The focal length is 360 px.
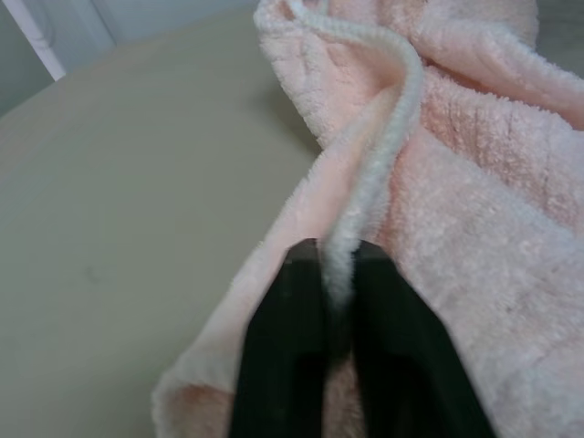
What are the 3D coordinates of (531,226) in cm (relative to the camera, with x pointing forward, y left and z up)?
(9.1, -6.1, -0.1)

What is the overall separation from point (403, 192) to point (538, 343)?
2.01 inches

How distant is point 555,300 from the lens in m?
0.076

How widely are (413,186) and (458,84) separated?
0.063 metres

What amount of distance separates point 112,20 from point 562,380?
93.4 centimetres

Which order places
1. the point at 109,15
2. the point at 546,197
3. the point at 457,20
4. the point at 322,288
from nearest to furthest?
the point at 322,288 → the point at 546,197 → the point at 457,20 → the point at 109,15

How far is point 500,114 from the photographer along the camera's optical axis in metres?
0.123

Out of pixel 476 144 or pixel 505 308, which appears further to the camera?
pixel 476 144

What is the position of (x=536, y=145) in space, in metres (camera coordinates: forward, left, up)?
(0.114, -0.078, 0.024)

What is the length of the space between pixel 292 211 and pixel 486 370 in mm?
72

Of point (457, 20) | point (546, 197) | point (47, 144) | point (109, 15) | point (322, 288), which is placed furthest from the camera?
point (109, 15)

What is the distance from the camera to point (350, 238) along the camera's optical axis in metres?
0.085

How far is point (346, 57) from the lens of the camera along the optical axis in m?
0.157

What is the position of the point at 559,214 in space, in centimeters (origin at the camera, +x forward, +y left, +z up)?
(10.0, -7.5, 0.2)

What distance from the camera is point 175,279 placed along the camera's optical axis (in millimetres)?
152

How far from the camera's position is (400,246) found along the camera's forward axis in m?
0.095

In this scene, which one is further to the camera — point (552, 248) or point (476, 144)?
point (476, 144)

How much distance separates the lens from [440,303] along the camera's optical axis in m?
0.083

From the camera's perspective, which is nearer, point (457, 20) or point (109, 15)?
point (457, 20)

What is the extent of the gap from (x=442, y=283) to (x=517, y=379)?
0.97 inches

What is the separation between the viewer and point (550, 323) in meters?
0.074

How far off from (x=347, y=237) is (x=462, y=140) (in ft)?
0.224

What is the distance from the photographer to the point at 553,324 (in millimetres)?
74
